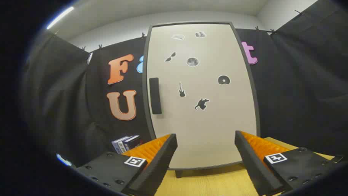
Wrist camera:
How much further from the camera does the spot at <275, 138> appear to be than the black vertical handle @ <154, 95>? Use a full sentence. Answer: How much farther the spot at <275, 138> is than the black vertical handle @ <154, 95> from the camera: 40.4 cm.
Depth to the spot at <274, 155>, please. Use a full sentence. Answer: As far as I can tell, the spot at <274, 155> is 6.3 cm from the camera.
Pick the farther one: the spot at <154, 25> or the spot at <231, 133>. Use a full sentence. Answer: As for the spot at <154, 25> and the spot at <231, 133>, the farther away is the spot at <154, 25>.
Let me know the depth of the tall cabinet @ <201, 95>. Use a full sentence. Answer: The distance between the camera and the tall cabinet @ <201, 95> comes out to 40.4 cm.
